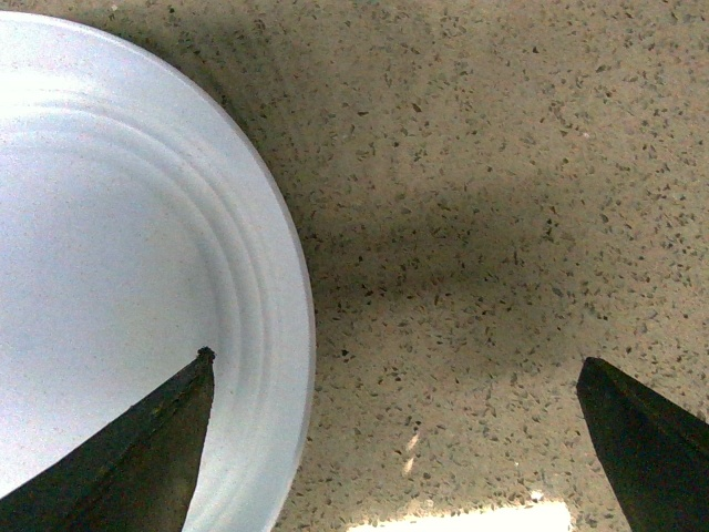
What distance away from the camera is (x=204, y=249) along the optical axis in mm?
154

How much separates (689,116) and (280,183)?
153mm

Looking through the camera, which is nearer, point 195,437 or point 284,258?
point 195,437

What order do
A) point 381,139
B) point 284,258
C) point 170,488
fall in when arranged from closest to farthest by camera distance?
point 170,488
point 284,258
point 381,139

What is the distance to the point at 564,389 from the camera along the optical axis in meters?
0.15

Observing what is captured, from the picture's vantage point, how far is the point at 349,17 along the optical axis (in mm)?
168

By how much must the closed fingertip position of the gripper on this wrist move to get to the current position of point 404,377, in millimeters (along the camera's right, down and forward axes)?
(10, 15, 55)

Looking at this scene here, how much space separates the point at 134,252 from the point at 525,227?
139mm

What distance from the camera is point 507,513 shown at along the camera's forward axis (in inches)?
5.96

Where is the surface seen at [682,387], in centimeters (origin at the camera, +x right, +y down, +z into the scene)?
(11.5, 4.1, 15.4)

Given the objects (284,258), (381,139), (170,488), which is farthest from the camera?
(381,139)

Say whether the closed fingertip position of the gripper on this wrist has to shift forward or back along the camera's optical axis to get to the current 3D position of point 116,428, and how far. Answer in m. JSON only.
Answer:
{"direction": "back", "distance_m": 0.026}

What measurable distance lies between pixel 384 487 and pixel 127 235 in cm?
12.6

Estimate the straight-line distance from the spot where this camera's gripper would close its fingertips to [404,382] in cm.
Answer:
5.9

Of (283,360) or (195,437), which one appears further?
(283,360)

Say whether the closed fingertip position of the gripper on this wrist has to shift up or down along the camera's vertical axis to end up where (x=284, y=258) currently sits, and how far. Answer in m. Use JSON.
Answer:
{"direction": "up", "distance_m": 0.027}

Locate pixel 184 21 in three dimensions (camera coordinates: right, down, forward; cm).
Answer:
(-6.6, -9.7, 16.9)

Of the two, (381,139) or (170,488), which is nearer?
(170,488)

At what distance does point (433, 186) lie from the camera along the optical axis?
0.16 meters

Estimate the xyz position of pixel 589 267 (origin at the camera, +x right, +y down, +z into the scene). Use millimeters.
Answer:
(84, -1, 158)

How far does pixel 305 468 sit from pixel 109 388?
0.07 m

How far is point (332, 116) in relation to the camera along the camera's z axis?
0.538 feet

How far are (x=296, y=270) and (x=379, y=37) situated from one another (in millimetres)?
97

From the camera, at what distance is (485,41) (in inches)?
6.52

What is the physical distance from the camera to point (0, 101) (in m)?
0.15

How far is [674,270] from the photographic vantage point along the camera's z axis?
0.515ft
